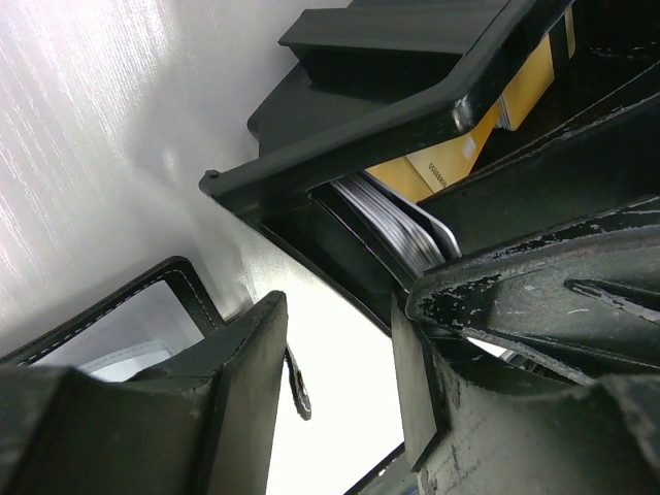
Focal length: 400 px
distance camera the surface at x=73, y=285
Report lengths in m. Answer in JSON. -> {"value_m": 0.117}
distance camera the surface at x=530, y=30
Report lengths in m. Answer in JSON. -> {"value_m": 0.079}
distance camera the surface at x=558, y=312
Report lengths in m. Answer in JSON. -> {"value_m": 0.088}
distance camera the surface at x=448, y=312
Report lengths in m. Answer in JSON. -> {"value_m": 0.097}
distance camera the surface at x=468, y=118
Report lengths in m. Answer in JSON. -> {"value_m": 0.076}
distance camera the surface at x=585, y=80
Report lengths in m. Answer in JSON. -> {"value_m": 0.194}
